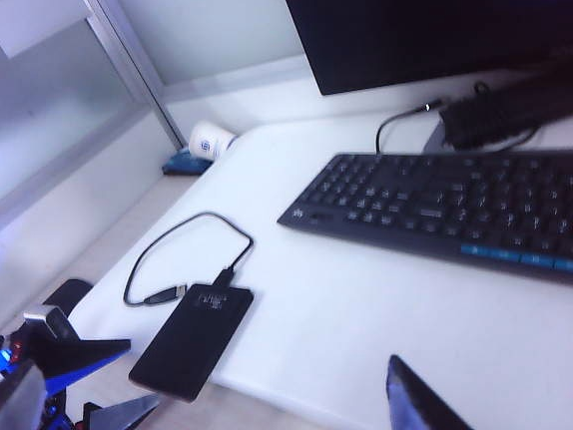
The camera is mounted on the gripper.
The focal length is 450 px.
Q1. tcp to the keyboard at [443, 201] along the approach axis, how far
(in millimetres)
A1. ~299 mm

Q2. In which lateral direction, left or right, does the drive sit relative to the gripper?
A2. Left

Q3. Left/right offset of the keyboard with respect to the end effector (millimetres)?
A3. 175 mm to the right

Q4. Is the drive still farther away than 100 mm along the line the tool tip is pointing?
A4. Yep

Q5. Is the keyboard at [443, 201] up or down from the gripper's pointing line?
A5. Down

